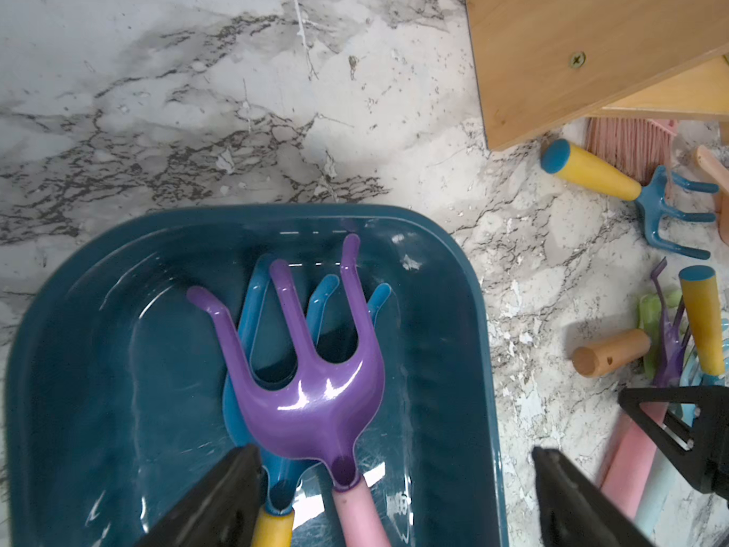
How far forward along the approach axis does the yellow handle at (567, 160) sit relative to the gripper's fingertips? around 8.1 in
If I want the jaws centered on the yellow handle at (567, 160) vertically in the wrist view, how far up or down do I go? up 1.2 in
left or right for the yellow handle at (567, 160) right
